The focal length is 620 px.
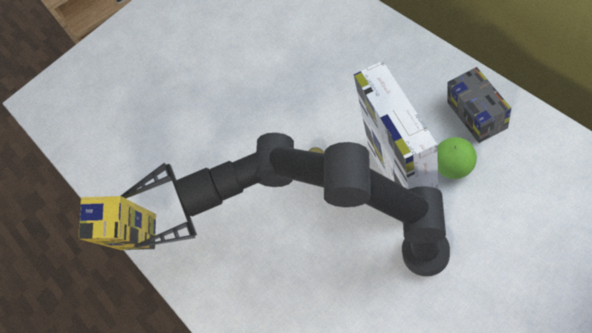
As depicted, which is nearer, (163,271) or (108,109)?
(163,271)

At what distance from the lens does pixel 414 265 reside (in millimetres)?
1122

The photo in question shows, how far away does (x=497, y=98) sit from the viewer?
3.953 ft

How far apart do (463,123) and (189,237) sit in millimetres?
612

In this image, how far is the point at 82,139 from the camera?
4.829ft

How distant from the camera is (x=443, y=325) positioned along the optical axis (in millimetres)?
1095

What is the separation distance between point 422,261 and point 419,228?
178mm

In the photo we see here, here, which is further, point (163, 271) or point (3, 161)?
point (3, 161)

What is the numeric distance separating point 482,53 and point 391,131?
0.731 metres

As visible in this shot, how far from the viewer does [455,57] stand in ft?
4.471

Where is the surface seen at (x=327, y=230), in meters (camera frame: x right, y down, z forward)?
(0.062, 0.127, 1.229)

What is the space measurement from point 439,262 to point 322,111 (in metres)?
0.436

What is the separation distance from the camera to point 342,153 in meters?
0.873

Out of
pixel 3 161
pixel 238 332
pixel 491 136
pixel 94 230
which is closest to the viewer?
pixel 94 230

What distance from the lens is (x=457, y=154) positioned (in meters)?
1.167

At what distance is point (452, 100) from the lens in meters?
1.274

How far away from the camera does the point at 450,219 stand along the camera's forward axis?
3.893 ft

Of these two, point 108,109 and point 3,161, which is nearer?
point 108,109

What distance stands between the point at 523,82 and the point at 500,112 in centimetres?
43.1

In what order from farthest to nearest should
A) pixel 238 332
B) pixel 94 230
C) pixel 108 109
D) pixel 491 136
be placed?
pixel 108 109, pixel 491 136, pixel 238 332, pixel 94 230

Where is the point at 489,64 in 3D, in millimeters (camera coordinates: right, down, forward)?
(507, -268, 1623)

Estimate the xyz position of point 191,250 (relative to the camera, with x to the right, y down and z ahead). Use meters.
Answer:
(-0.215, 0.172, 1.271)

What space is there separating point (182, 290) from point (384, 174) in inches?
18.39
